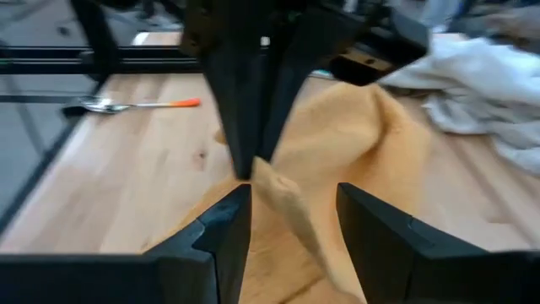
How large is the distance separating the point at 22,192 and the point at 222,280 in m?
0.35

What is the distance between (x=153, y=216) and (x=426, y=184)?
12.33 inches

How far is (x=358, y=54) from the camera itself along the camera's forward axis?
0.16 m

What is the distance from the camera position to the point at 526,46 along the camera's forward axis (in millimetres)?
1283

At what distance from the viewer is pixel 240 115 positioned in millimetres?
119

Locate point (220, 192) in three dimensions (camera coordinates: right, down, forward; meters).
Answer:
(-0.053, 0.044, 0.297)

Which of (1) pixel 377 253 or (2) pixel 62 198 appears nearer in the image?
(1) pixel 377 253

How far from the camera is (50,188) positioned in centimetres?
30.5

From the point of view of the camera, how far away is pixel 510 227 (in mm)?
287

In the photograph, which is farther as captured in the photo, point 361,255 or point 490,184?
point 490,184

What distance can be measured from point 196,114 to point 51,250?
0.767 feet

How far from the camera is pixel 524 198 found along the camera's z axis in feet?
1.03

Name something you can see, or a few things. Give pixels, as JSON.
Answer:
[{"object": "raised towel ridge", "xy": [278, 190]}]

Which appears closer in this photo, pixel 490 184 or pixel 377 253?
pixel 377 253

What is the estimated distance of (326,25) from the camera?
0.12 metres

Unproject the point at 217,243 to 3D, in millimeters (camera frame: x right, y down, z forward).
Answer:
(-12, 20, 61)

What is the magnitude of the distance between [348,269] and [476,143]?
0.29 m

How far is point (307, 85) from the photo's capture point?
18.69 inches
